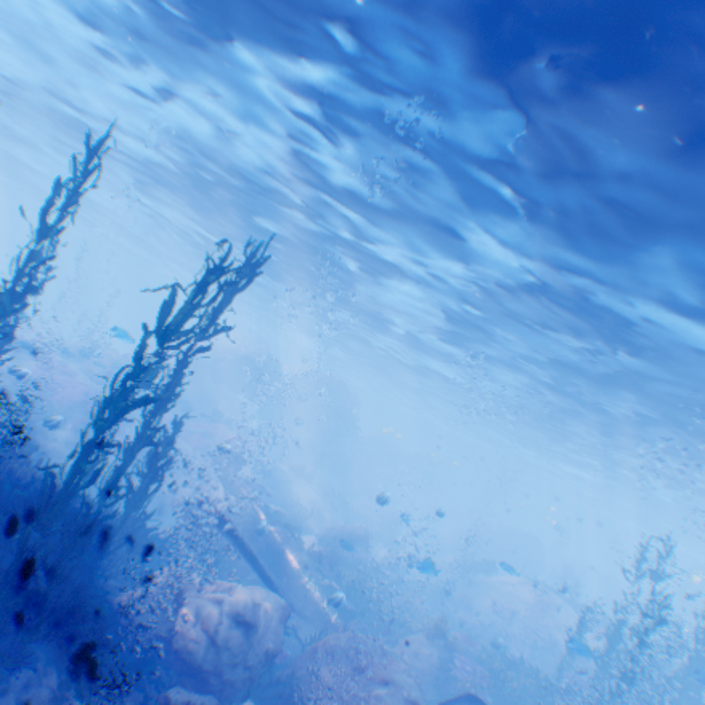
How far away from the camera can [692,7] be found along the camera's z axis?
23.5ft

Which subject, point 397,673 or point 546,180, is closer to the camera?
point 397,673

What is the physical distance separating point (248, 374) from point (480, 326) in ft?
64.9

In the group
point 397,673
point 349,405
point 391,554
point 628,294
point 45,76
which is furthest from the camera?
point 349,405

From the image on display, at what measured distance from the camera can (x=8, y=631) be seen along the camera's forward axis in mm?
8503

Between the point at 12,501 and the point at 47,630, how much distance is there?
3971 millimetres

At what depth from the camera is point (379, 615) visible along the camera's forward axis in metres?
18.7

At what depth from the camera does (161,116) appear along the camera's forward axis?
59.0 feet

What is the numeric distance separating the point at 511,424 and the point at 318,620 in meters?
28.9

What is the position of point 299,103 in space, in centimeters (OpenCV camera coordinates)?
(-139, -631, 1332)

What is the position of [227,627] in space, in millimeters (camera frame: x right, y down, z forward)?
(-2464, 5382, 9675)

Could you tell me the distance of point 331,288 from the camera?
28.6 m

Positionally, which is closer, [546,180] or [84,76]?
[546,180]

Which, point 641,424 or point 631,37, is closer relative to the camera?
point 631,37

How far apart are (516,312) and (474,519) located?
56.0 metres

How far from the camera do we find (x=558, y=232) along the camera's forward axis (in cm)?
1333

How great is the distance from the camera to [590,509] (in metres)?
73.5

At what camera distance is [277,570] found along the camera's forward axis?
1760 cm

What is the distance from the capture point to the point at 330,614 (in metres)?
15.8

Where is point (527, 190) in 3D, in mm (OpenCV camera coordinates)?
(3988, -3704, 12321)

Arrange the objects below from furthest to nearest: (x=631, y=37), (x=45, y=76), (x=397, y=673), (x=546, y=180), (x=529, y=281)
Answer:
(x=45, y=76), (x=529, y=281), (x=546, y=180), (x=397, y=673), (x=631, y=37)

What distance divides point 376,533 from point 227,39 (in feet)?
96.6

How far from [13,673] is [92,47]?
54.9 feet
